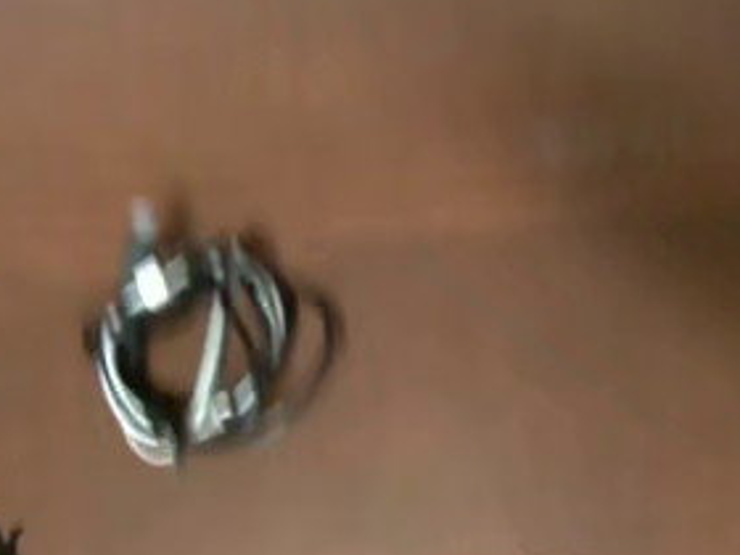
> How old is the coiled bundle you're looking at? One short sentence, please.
I can't tell its age from a photo.
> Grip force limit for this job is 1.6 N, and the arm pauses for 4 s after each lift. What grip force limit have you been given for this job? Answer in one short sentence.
My grip force limit is 1.6 N.
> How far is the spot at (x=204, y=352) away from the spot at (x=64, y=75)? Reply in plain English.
As the crow flies, the spot at (x=204, y=352) to the spot at (x=64, y=75) is 20.9 centimeters.
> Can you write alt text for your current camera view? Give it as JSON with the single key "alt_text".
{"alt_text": "Blurry view of a looped bundle of dark and silvery cables on a plain brown surface"}
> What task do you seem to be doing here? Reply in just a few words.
Possibly picking up a coiled cable
